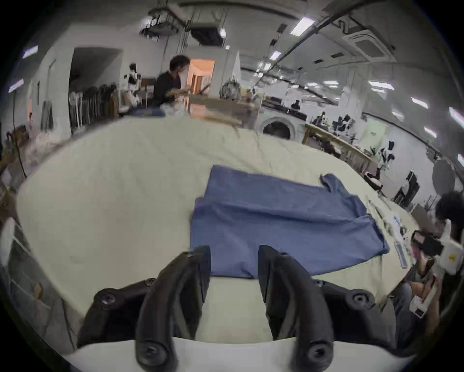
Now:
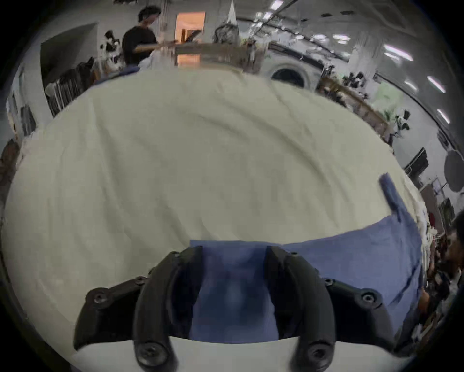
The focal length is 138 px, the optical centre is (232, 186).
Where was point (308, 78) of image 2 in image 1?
[294, 129]
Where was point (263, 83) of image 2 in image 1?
[253, 137]
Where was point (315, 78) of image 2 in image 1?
[301, 128]
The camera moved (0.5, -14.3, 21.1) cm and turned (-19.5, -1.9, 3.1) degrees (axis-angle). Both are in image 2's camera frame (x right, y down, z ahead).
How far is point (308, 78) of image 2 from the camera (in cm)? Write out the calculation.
Match in image 1: (294, 129)
Lens distortion: too large to triangulate
Depth ~ 91.6 cm
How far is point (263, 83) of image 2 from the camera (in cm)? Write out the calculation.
Match in image 1: (253, 137)
Lens distortion: too large to triangulate
Depth ~ 46.0 cm
